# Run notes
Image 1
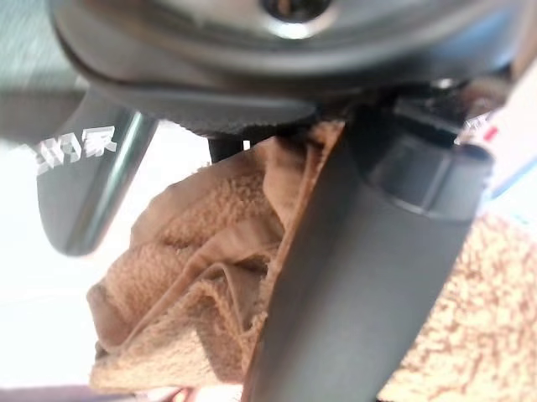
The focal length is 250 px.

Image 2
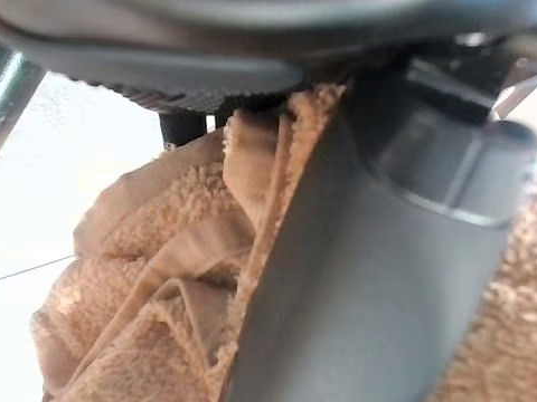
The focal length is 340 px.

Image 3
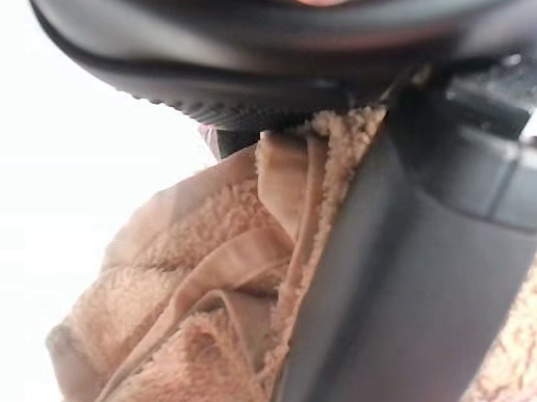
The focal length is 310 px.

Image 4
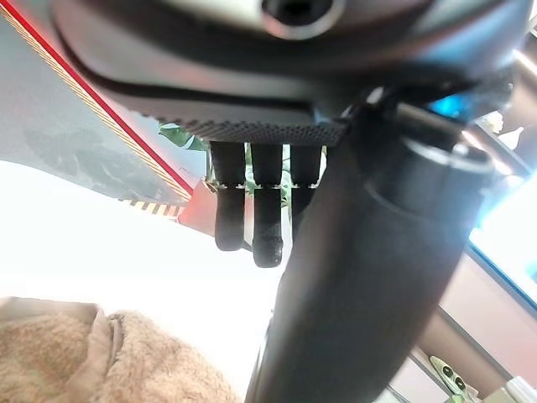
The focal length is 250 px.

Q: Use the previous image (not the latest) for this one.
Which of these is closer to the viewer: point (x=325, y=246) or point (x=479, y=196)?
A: Point (x=479, y=196).
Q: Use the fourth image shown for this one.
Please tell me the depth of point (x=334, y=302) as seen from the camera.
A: 65 millimeters.
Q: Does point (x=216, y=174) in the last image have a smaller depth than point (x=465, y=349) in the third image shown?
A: No.
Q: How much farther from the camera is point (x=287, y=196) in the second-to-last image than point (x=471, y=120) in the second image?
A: 22 millimeters.
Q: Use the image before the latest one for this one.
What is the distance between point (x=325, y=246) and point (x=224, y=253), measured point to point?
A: 30 millimeters.
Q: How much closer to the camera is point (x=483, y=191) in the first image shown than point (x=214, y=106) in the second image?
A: 23 millimeters.
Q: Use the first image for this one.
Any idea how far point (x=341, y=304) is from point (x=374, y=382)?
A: 24 millimeters.
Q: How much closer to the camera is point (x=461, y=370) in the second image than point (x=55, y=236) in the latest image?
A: 127 millimeters.
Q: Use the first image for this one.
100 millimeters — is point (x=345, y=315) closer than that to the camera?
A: Yes.
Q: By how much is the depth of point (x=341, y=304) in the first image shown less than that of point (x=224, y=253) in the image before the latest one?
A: 24 millimeters.
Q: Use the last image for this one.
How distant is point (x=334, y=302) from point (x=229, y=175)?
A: 81 millimeters.
